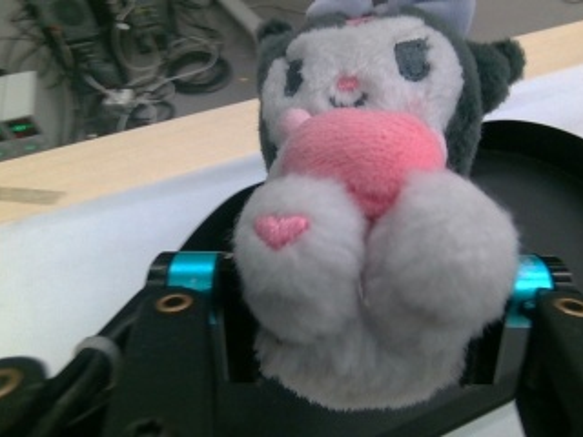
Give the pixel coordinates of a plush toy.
[370, 199]
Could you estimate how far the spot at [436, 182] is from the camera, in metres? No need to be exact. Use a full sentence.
The camera sees the spot at [436, 182] at a depth of 0.06 metres.
